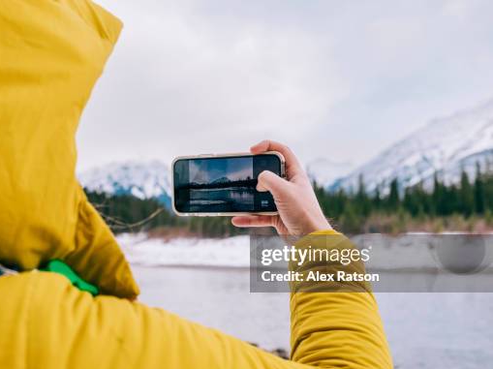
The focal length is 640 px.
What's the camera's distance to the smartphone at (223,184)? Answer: 83.5 centimetres
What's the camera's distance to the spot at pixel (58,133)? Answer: 44.0 centimetres
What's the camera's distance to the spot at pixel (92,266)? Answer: 46.5 centimetres
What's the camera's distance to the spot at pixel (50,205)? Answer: 43.3 centimetres
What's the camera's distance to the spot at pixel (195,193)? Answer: 86.3 centimetres
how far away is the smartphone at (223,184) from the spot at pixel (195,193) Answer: 4.8 centimetres
